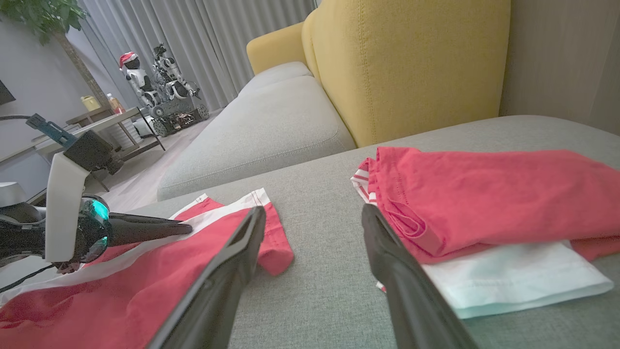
(1) Depth-wise, which is further back, pixel (x=137, y=334) or the yellow armchair near (x=411, y=63)?
Solution: the yellow armchair near (x=411, y=63)
(2) how far between pixel (x=333, y=262) and the yellow armchair near (x=411, y=63)
Solution: ~41.7 cm
(3) Camera distance of the garment near (x=121, y=301)?
Solution: ~22.2 cm
(4) distance from camera to pixel (x=452, y=124)?
Solution: ~51.1 cm
(5) What's the depth of pixel (x=333, y=262) in this frame?
Solution: ~20.9 cm
(6) Report the depth difference of pixel (x=270, y=52) with respect to pixel (x=277, y=85).
Solution: ~127.8 cm
